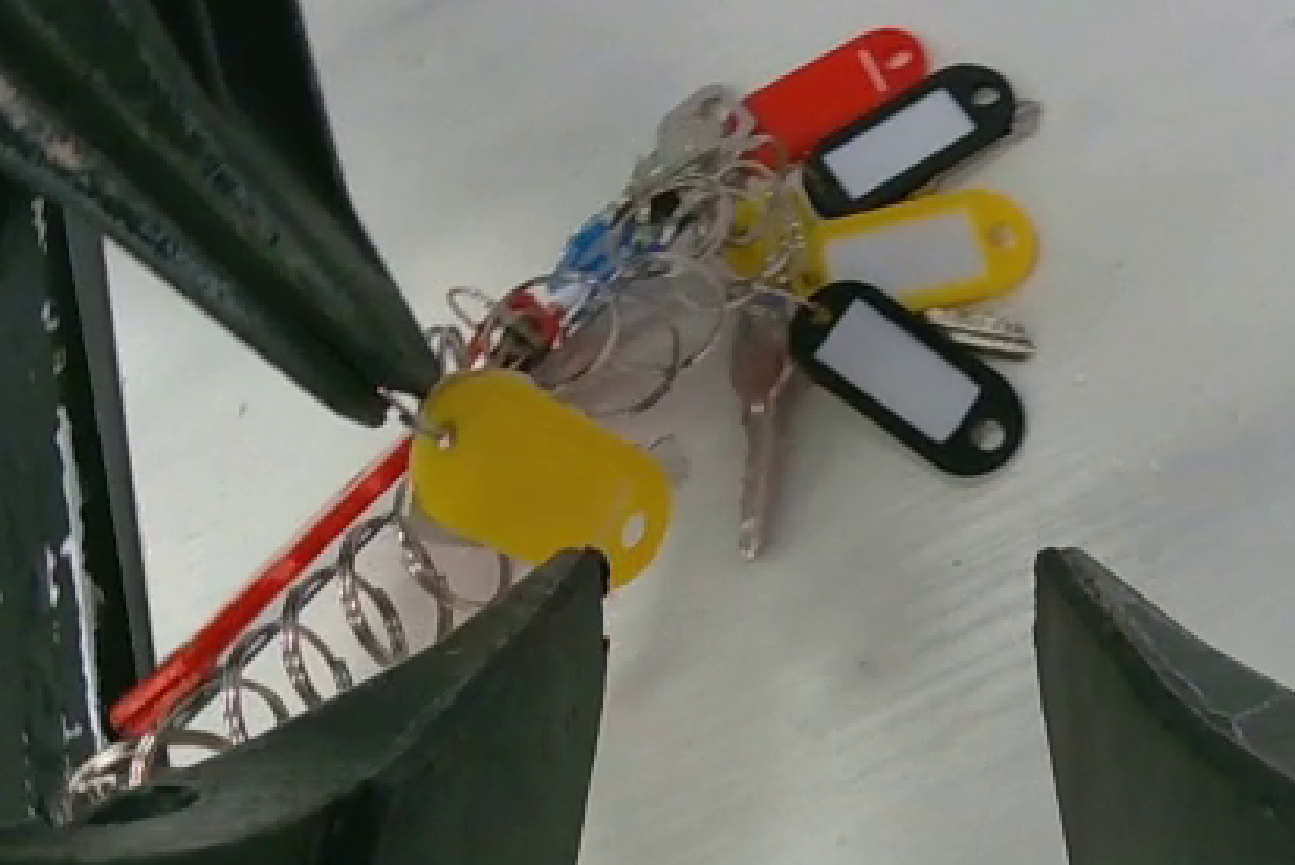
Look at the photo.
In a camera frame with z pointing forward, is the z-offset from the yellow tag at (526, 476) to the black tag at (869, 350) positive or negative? Positive.
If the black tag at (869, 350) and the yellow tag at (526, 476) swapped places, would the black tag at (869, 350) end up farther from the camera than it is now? No.
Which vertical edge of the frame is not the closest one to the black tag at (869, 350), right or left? Left.
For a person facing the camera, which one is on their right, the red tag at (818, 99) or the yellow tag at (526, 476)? The yellow tag.
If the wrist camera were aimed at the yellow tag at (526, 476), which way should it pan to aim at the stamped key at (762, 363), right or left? Right.
